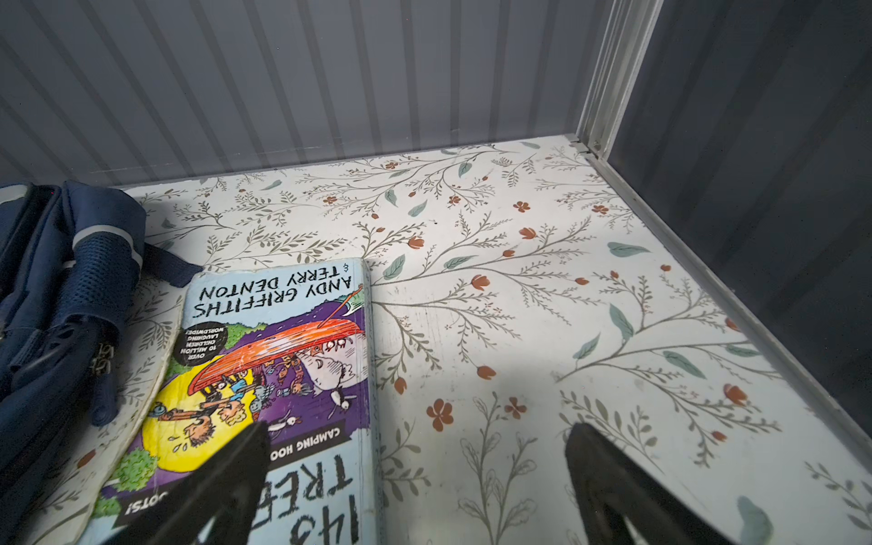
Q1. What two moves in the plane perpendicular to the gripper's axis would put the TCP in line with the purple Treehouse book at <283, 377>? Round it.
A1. Move the gripper 8 cm left and 5 cm down.

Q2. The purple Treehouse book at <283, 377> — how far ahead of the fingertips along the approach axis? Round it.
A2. Around 8 cm to go.

